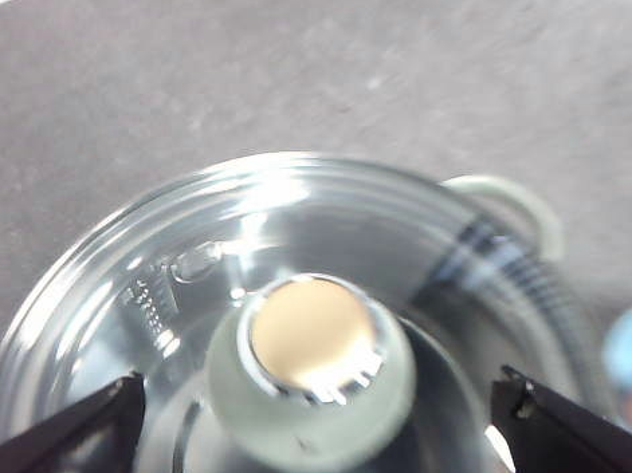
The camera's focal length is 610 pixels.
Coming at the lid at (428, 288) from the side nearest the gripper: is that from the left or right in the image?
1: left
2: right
1
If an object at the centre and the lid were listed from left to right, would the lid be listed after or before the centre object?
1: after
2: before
1
